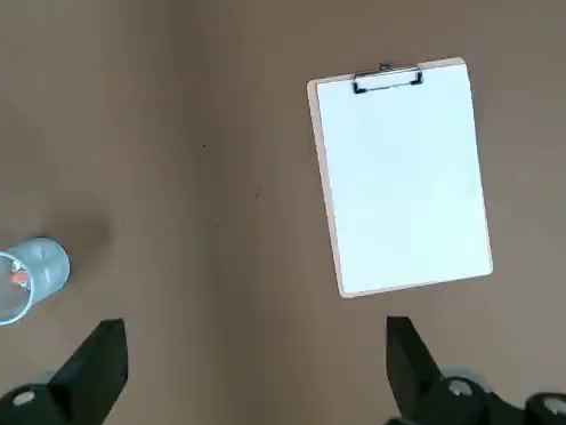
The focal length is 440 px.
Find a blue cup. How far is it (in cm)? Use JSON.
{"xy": [9, 283], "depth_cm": 58.0}
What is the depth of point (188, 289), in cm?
62.7
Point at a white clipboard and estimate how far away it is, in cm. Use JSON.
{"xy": [403, 181], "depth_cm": 62.1}
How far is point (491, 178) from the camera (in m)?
0.623
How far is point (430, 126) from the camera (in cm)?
61.8
